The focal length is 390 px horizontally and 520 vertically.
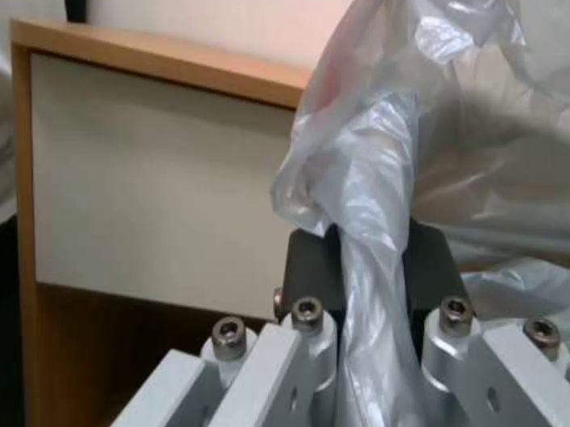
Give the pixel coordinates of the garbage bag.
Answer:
(452, 126)

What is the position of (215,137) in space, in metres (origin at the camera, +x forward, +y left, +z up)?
(0.309, 0.052, 0.044)

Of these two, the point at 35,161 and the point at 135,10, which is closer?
the point at 35,161

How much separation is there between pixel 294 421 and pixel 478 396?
0.134 feet

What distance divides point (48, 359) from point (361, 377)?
0.383m

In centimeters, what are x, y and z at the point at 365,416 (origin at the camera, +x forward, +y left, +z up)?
(9.3, -2.0, -3.7)

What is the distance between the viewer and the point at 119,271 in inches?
13.50

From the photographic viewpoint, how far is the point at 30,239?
1.117 ft

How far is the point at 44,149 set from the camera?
0.317 m

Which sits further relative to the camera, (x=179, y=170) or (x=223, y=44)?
(x=223, y=44)

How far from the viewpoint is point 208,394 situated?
0.090 m

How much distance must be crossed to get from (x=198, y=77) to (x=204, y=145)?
0.043 meters

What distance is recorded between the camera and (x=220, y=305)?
348 mm

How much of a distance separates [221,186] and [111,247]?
0.100 metres

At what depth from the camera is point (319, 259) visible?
0.118m

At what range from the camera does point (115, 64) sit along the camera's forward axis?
28.4 cm

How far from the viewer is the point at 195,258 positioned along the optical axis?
0.337m

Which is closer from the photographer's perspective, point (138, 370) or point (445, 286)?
point (445, 286)
